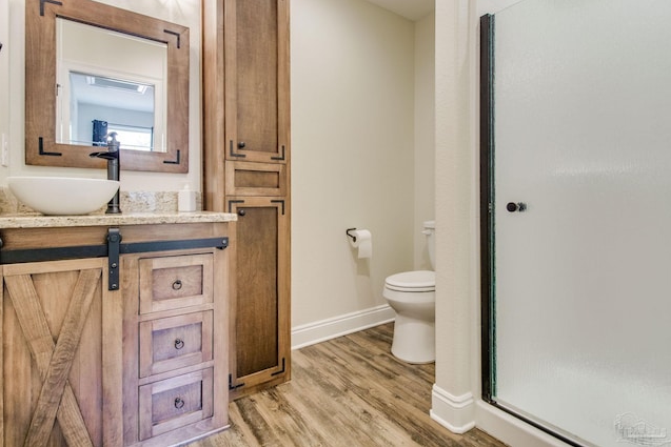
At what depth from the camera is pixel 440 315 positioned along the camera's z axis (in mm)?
1681

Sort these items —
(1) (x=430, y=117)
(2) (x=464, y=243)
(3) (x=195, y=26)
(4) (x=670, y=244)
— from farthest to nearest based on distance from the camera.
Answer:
(1) (x=430, y=117), (3) (x=195, y=26), (2) (x=464, y=243), (4) (x=670, y=244)

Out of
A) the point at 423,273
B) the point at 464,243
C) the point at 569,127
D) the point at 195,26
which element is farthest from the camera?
the point at 423,273

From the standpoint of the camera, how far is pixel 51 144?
5.40 ft

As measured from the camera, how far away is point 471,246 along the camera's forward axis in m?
1.64

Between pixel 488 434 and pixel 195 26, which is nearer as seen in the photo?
pixel 488 434

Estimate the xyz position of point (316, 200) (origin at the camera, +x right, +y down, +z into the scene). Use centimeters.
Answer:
(-14, -17, 264)

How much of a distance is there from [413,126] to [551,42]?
1.85m

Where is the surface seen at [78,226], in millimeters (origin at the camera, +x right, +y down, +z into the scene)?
(-915, 11, 1279)

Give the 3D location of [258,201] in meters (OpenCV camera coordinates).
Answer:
(-0.41, -0.12, 1.90)

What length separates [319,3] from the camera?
2615 mm

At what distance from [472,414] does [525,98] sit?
1.41 meters

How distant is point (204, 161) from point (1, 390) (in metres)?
1.27

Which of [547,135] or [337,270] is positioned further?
[337,270]

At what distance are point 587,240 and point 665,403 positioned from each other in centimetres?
57

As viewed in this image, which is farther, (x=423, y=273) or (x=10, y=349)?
(x=423, y=273)

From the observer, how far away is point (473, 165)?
5.38 ft

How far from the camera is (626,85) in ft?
4.01

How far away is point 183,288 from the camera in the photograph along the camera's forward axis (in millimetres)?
1518

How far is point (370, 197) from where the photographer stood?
2.96m

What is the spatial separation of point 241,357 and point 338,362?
692 mm

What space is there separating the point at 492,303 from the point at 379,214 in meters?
1.53

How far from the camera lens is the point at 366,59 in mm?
2908
